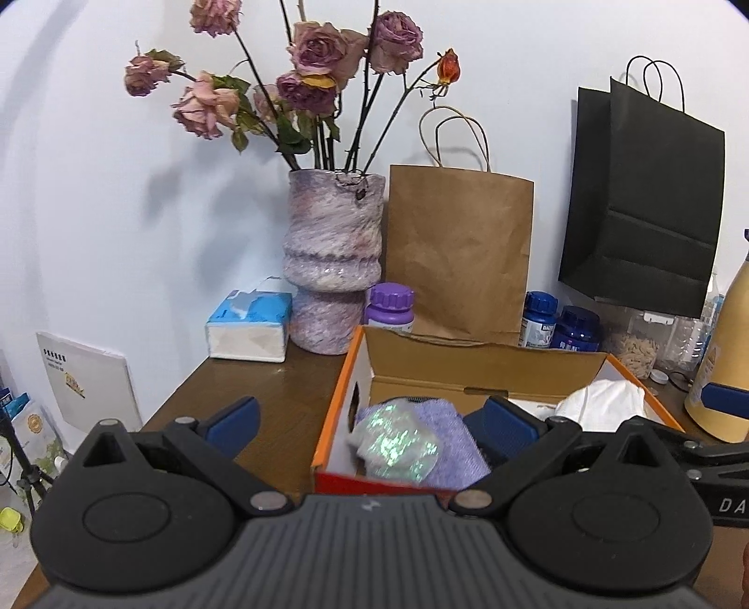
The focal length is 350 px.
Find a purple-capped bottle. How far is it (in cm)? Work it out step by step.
Pixel: (391, 301)
Edges: (369, 301), (412, 309)
Size in the image = √((412 - 369)² + (309 - 301)²) = 44 px
Real size ≈ 5.3 cm
Distance from the camera = focal length × real size / size in the image = 350 × 5.3 / 44 = 42.2 cm
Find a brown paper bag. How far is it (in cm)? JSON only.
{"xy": [458, 227], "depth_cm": 43.7}
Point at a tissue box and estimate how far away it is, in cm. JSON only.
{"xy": [248, 326], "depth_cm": 41.1}
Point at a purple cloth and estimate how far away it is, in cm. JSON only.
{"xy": [461, 466], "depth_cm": 23.1}
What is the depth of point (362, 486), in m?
0.182
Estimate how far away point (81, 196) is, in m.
0.526
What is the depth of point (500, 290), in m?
0.451
